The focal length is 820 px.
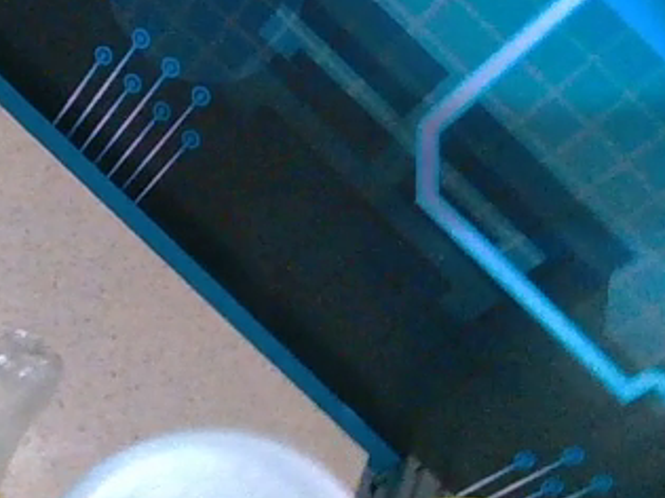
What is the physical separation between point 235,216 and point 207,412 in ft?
0.609

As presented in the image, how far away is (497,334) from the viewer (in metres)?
0.744

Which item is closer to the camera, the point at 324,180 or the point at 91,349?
the point at 91,349

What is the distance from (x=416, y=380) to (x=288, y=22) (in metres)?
0.349

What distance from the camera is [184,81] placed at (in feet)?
2.333

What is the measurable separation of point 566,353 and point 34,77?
541 millimetres

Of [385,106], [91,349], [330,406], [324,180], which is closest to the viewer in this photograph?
[91,349]

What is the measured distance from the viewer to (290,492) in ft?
0.291

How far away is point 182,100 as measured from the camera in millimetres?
719

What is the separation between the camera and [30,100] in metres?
0.763

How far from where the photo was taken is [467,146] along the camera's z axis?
67.3 cm

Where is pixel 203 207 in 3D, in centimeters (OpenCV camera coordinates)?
(-12.2, -3.9, 76.5)

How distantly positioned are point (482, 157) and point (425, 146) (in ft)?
0.147

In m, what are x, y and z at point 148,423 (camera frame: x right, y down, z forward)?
(-0.143, 0.135, 0.627)

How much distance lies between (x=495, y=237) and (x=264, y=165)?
203 mm

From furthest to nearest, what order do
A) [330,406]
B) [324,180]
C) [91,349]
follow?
[330,406] → [324,180] → [91,349]

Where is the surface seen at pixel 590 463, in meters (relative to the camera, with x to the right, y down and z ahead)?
(0.226, 0.191, 0.780)

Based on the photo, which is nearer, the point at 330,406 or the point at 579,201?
the point at 579,201

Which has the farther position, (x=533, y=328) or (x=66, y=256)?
(x=533, y=328)

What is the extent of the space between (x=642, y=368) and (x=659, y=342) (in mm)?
28

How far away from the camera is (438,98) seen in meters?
0.661

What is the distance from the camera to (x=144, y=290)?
712 mm

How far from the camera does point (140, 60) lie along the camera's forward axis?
0.712 meters
